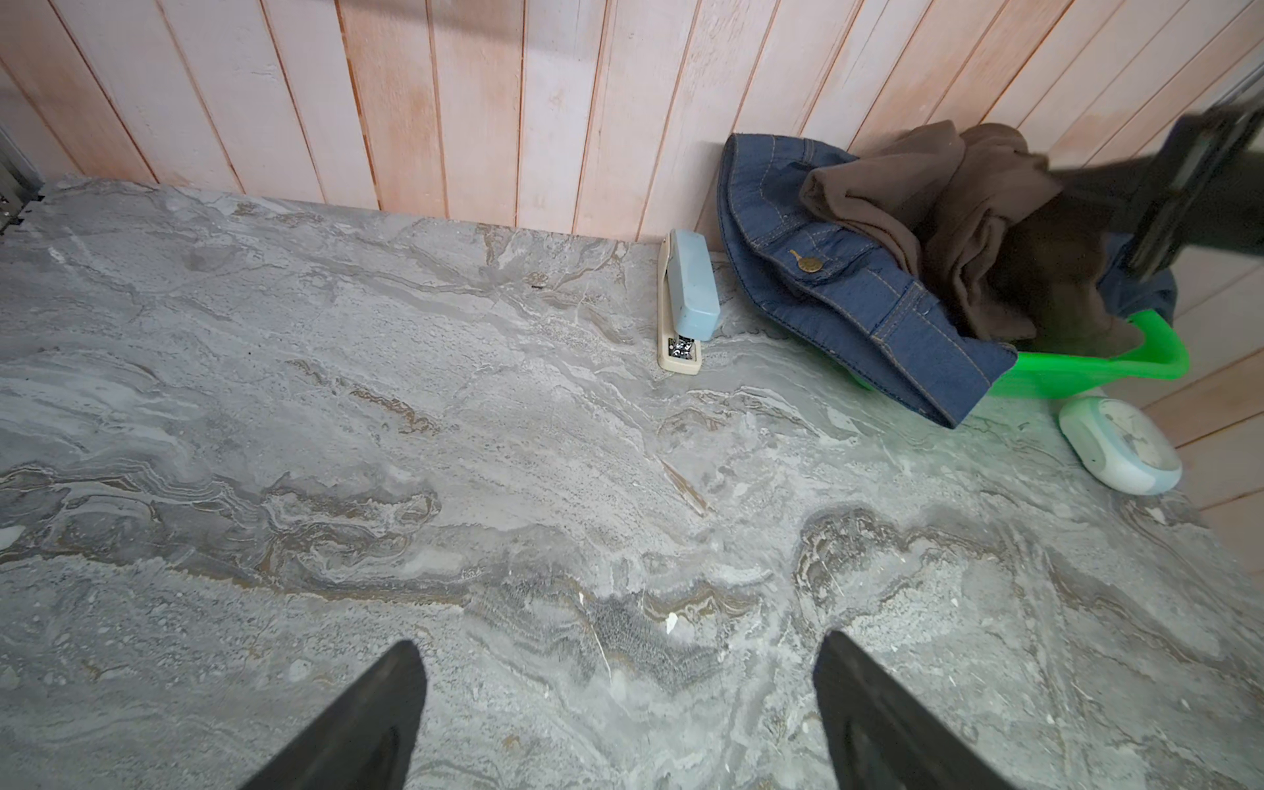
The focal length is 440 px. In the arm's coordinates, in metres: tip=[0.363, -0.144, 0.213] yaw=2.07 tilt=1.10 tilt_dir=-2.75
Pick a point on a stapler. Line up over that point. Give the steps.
Stapler: at (686, 278)
Going straight down, the gripper lands at: (542, 721)
Gap right in the picture ~ 0.094 m
Gap up in the picture ~ 0.300 m
Picture right, in the arm's axes = (cos(yaw), sin(yaw)) = (cos(2.07), sin(2.07)) = (-0.479, 0.878)
Picture up, in the arm's axes = (-sin(yaw), cos(yaw)) = (-0.878, -0.479)
Move = gap right * picture right + gap up * picture up = 0.094 * (-0.479, 0.878) + 0.300 * (-0.878, -0.479) = (-0.308, -0.061) m
Goal = tip + move = (0.363, -0.144) + (-0.308, -0.061) = (0.055, -0.205) m
Distance to move = sqrt((-0.308)**2 + (-0.061)**2) = 0.314 m
Lined up before moving (within 0.02 m)? 0.314 >= 0.02, so no
